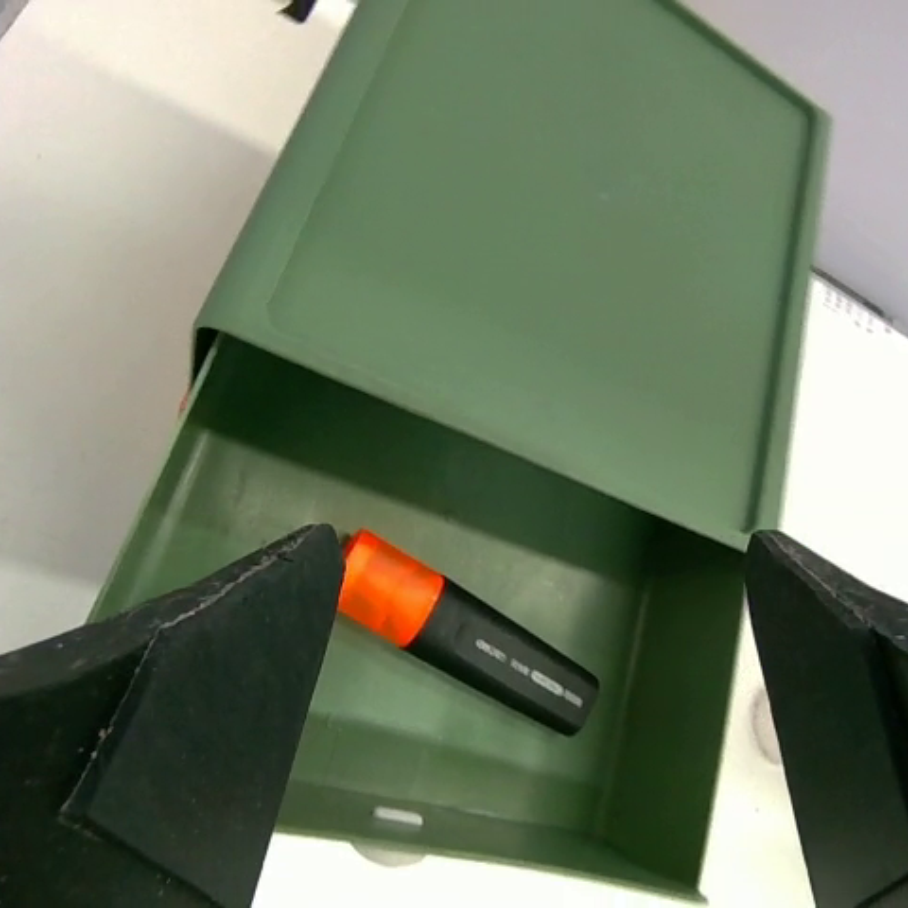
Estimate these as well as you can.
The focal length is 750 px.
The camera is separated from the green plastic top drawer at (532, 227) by 22.8 cm.
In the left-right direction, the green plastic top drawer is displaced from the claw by 0.6 cm to the left.
